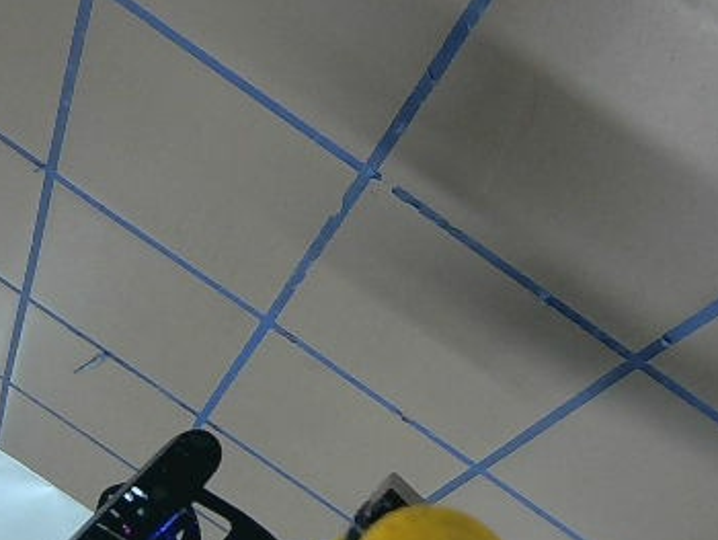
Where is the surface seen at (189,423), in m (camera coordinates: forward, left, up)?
(1.084, 0.194, -0.176)

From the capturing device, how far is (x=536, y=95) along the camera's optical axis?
582 millimetres

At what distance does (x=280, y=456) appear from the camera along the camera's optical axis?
104.5 centimetres

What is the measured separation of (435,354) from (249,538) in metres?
0.428

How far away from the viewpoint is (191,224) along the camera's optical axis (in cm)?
82.3

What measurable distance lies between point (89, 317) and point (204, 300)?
7.49 inches

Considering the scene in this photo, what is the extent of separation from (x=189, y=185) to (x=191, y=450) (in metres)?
0.409

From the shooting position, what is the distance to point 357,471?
0.990 m

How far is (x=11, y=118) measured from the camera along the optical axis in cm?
83.5

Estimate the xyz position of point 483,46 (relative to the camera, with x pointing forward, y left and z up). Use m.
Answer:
(0.574, -0.074, 0.133)

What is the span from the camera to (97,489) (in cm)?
135.6

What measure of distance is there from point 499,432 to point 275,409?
0.830 feet

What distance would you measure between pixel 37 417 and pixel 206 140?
0.688 meters

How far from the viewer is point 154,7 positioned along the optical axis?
2.194 ft

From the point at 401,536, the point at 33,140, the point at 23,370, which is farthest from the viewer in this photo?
the point at 23,370

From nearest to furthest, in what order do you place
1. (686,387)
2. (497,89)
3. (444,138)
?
(497,89) < (444,138) < (686,387)

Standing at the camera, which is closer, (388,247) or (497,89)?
(497,89)

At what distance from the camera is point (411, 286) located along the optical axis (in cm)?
75.3

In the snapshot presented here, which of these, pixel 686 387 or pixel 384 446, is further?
pixel 384 446

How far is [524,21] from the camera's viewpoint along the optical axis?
1.810 feet

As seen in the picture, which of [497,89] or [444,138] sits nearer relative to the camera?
[497,89]

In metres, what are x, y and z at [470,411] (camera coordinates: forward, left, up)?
(0.832, -0.097, -0.124)

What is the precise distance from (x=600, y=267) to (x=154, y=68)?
354 millimetres
